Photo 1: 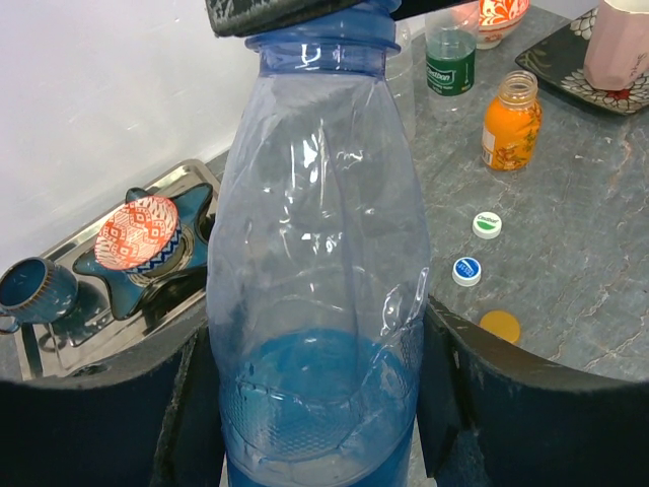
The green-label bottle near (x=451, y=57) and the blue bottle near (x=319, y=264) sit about 0.491 m from each other.
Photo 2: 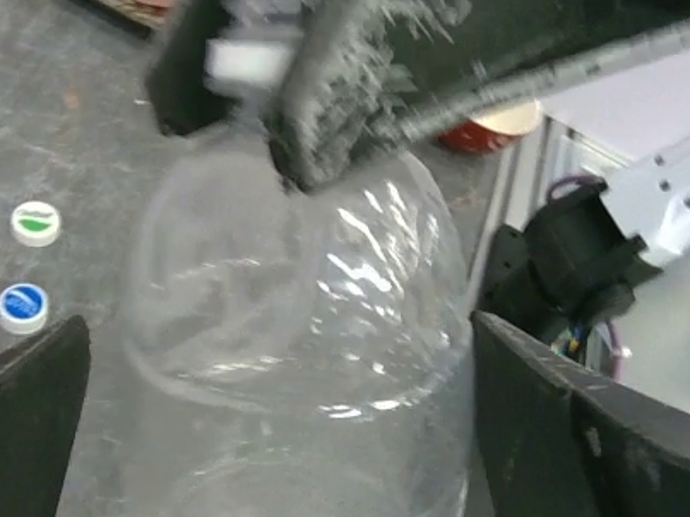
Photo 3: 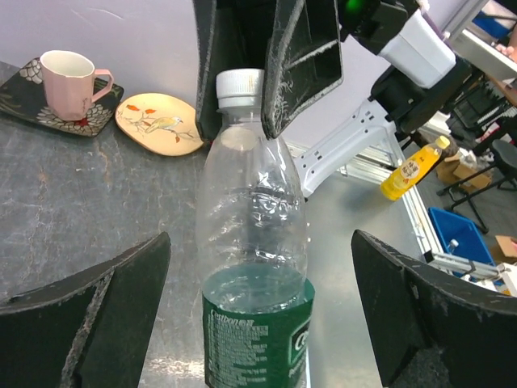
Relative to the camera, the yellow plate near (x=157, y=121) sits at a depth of 0.728 m.
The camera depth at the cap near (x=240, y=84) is 0.149 m.
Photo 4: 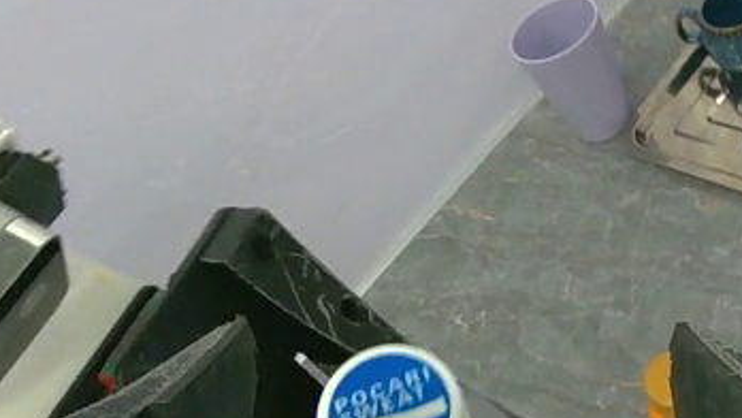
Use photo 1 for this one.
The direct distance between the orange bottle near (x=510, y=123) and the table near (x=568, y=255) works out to 0.162 m.
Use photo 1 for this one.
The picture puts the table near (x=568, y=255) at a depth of 0.435 m.
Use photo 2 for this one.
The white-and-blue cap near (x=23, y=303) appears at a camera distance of 0.426 m.
